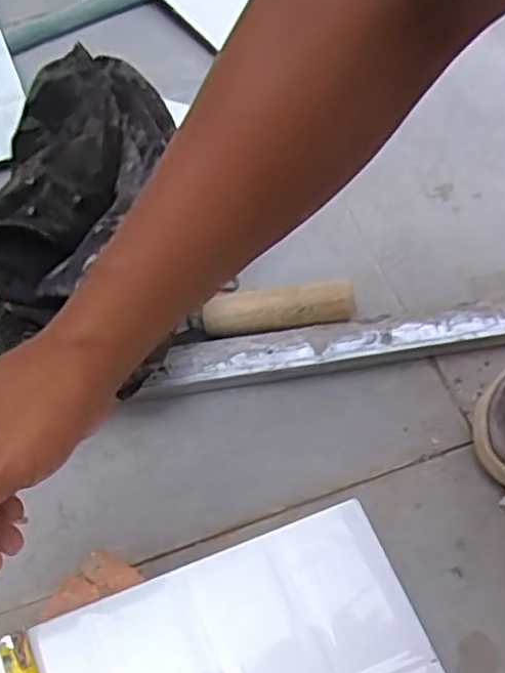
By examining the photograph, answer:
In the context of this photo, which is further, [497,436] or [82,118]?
[82,118]

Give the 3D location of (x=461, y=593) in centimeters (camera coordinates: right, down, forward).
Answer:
(14.9, 18.2, 46.1)

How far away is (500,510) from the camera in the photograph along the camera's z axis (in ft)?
1.616

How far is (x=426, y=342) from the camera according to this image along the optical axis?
55.7 centimetres

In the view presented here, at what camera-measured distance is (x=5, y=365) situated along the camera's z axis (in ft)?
1.058

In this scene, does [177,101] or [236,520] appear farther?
[177,101]

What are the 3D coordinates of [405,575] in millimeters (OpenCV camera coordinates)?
(110, 171, 468)

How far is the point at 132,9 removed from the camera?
0.783m

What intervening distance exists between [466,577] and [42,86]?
0.490m

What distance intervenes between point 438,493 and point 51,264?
337mm

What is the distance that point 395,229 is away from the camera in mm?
639

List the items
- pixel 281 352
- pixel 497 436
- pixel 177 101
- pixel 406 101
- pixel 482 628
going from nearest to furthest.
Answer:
1. pixel 406 101
2. pixel 482 628
3. pixel 497 436
4. pixel 281 352
5. pixel 177 101

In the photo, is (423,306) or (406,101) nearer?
(406,101)

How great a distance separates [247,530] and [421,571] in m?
0.129

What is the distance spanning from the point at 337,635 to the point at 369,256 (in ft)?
1.116

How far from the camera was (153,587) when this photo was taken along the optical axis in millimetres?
402

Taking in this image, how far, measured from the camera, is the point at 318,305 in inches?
21.97

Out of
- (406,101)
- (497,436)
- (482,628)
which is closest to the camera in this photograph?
(406,101)

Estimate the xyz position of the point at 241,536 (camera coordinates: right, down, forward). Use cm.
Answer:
(-0.8, 14.7, 48.1)

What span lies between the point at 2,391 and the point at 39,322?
0.654 ft

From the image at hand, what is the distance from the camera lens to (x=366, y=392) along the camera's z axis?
0.550 m

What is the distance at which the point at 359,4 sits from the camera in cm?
33.1

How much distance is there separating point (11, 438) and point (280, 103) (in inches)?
7.52
